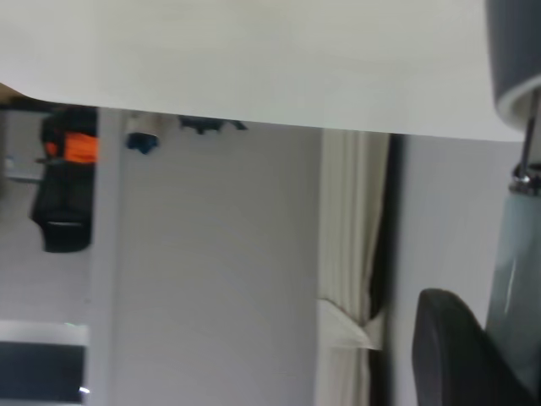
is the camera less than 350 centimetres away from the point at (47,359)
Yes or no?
No.
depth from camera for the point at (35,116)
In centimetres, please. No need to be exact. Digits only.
387
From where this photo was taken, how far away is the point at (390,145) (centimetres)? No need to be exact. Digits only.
121
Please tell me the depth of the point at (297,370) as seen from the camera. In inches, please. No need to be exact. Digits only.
60
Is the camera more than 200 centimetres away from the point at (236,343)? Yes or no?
No.
